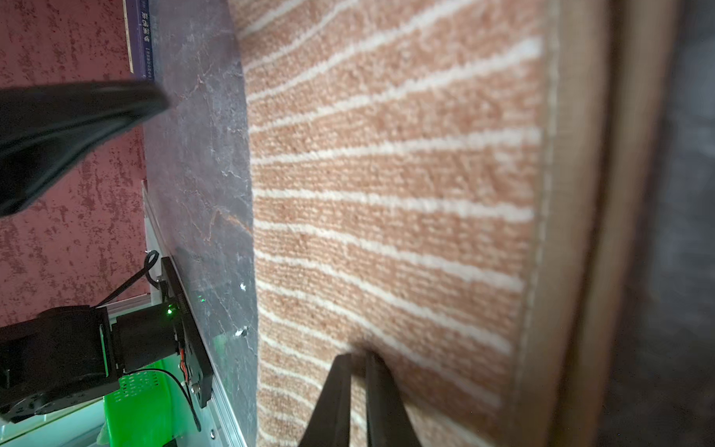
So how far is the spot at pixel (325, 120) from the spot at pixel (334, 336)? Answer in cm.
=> 7.9 centimeters
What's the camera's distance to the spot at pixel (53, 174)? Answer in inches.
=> 4.1 inches
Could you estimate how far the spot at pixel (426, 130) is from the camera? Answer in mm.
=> 67 millimeters
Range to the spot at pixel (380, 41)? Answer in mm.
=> 71 millimeters
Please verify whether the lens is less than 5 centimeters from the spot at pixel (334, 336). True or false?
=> false
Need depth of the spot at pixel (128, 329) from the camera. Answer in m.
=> 0.301 meters
